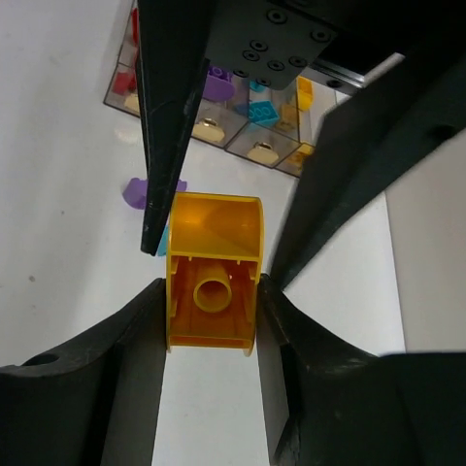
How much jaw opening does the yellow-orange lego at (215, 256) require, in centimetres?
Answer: 3.1 cm
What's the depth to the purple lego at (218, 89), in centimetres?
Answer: 50.1 cm
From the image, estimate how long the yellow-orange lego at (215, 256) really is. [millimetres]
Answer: 55 mm
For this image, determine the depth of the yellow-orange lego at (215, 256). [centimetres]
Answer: 12.8 cm
